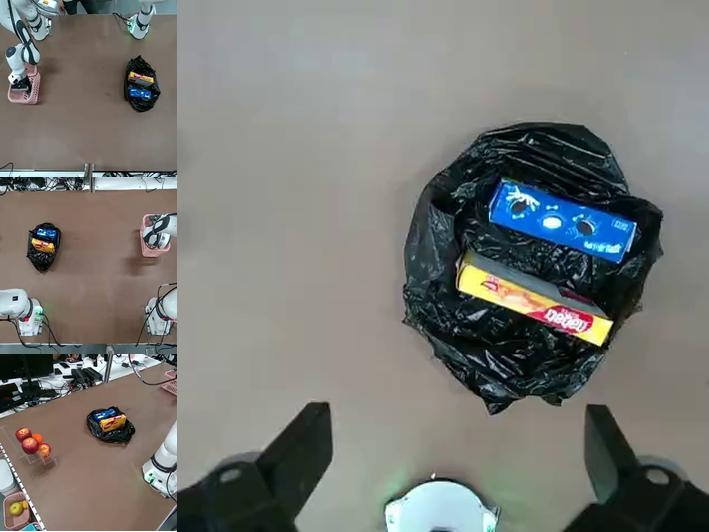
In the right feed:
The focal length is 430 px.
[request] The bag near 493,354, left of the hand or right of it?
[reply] right
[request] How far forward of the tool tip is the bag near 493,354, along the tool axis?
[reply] 43.0 cm
